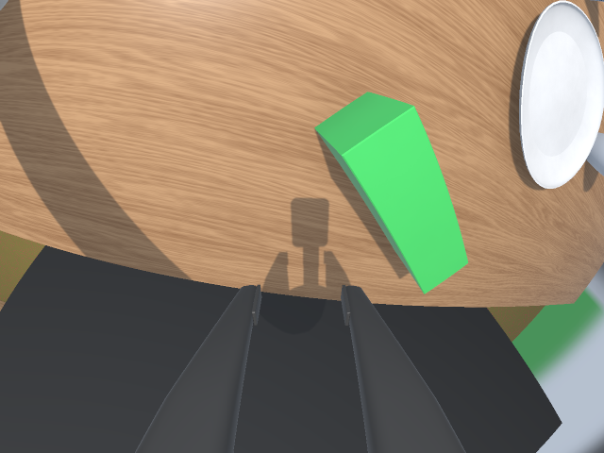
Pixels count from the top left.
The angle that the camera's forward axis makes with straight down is 35°.
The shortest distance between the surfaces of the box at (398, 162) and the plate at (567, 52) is 5.4 inches.
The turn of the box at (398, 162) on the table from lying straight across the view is 55°.
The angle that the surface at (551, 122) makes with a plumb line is 90°.
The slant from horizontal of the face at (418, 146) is 0°.
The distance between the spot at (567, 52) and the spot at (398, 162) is 13.4 inches.
